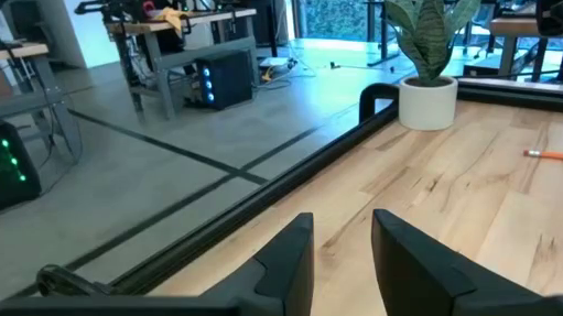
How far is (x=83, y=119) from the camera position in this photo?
3.976 metres

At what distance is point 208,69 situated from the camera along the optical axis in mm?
3680

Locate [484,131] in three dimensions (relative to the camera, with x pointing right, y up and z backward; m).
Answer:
(0.339, 0.044, -0.573)

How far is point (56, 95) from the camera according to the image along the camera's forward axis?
273.9cm

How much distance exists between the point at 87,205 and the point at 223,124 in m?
1.440

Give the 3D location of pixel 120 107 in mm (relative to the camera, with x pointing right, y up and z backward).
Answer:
(-1856, 586, -4281)

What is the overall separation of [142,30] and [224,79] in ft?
2.867

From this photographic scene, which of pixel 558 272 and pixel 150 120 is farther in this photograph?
pixel 150 120

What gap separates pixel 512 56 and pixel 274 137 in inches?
70.78

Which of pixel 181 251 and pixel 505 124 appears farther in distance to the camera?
pixel 505 124

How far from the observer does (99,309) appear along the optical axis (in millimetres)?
37

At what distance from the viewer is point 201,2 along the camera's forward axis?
3.708 metres

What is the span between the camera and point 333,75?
4704 mm

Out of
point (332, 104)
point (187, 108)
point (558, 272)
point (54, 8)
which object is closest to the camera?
point (558, 272)

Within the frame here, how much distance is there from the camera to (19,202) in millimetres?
2476

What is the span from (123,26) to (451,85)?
11.610 feet

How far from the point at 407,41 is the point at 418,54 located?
2.8 cm

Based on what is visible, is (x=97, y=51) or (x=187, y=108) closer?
(x=187, y=108)

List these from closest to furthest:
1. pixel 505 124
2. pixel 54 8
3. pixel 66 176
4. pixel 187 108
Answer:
1. pixel 505 124
2. pixel 66 176
3. pixel 187 108
4. pixel 54 8

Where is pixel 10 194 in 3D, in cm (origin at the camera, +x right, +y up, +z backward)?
(-176.4, -23.9, -243.9)

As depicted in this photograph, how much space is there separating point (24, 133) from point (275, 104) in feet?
7.516

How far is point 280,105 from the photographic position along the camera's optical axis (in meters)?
3.796

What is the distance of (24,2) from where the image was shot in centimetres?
517.7
